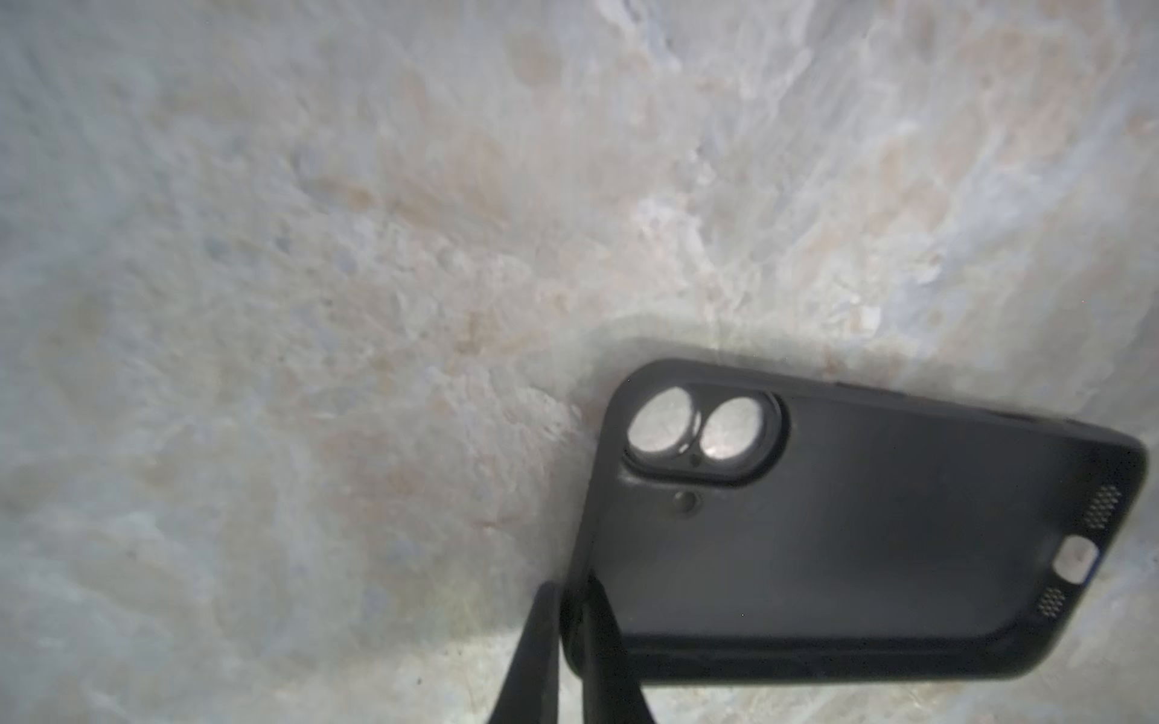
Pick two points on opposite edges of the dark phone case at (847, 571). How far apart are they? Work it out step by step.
Physical size ~ 7.9 cm
Edges: (832, 679), (875, 390)
Apparent size = sqrt((875 - 832)**2 + (679 - 390)**2) = 292 px
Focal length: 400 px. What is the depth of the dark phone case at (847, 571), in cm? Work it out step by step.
Depth = focal length * physical size / apparent size = 400 * 7.9 / 292 = 10.8 cm
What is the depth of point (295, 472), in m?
0.079
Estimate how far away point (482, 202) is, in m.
0.072
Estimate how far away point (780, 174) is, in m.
0.080
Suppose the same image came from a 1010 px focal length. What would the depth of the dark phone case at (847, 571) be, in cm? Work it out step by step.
Depth = focal length * physical size / apparent size = 1010 * 7.9 / 292 = 27.3 cm
